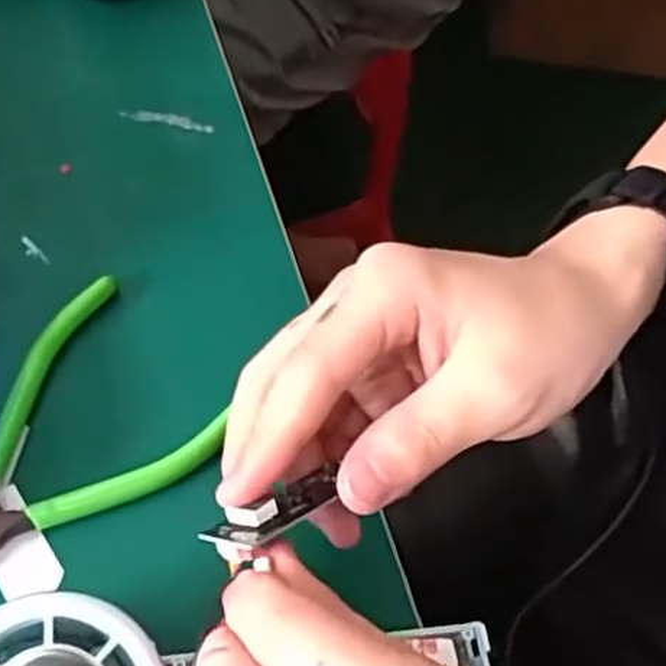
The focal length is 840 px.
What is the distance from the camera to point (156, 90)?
1.212 ft

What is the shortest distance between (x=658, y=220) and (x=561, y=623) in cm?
15.7

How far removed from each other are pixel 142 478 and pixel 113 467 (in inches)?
1.02

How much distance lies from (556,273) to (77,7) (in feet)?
0.866

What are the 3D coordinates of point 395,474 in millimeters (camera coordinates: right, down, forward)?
(16, 39, 240)

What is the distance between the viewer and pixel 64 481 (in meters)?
0.291

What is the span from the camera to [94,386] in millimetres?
308

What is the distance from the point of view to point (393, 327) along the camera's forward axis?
247mm

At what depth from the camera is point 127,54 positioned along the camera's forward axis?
1.242 ft

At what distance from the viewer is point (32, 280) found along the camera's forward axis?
1.035 ft

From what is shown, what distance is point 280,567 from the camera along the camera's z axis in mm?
223

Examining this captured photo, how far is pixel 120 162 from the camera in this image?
1.140ft

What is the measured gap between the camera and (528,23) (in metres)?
1.313

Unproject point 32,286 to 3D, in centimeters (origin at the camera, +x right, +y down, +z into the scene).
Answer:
(-11.7, -1.8, 31.4)

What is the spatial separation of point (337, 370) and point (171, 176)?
15.2 cm

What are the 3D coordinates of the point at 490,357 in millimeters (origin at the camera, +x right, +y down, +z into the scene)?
(45, 6, 250)

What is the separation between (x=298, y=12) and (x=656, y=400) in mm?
420

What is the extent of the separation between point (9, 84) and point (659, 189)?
0.272m
